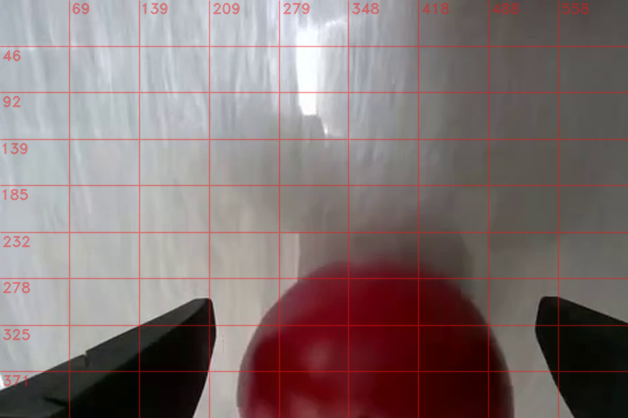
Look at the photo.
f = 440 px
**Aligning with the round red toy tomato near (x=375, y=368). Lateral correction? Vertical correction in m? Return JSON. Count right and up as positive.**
{"right_m": -0.002, "up_m": 0.000}

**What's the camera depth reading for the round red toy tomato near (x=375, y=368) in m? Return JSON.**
{"answer_m": 0.091}

